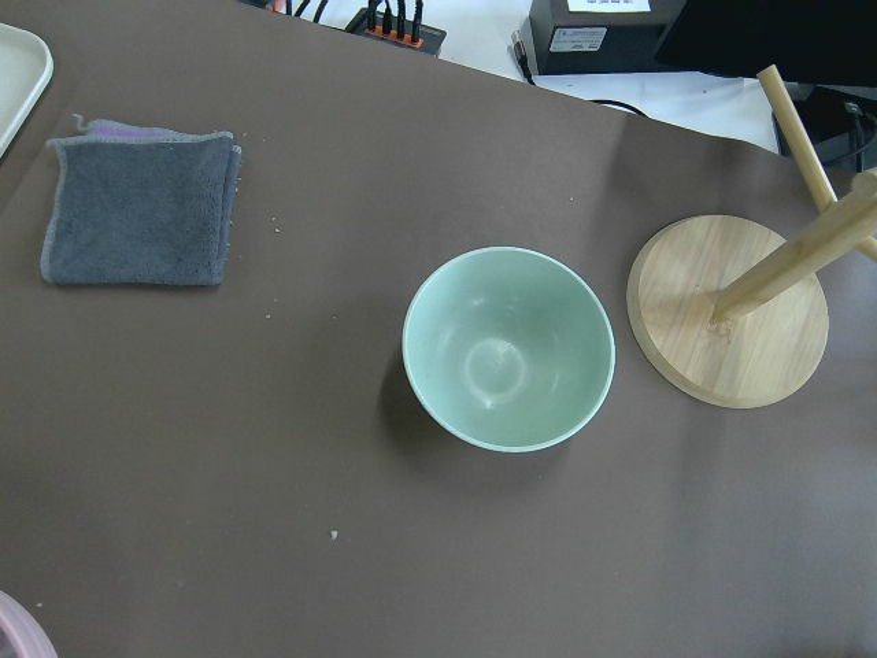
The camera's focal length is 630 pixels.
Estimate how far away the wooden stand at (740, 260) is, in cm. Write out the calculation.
Physical size ≈ 12.7 cm
Edges: (670, 226), (825, 303)
Size in the image = √((825 − 670)² + (303 − 226)²) = 173 px
Distance = focal length × physical size / size in the image = 630 × 12.7 / 173 = 46.2 cm
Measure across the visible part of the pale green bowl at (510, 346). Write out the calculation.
Physical size ≈ 13.2 cm
Edges: (433, 274), (583, 424)
Size in the image = √((583 − 433)² + (424 − 274)²) = 212 px
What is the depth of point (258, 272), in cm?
46.1
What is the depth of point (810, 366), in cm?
45.7
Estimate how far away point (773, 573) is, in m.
0.42
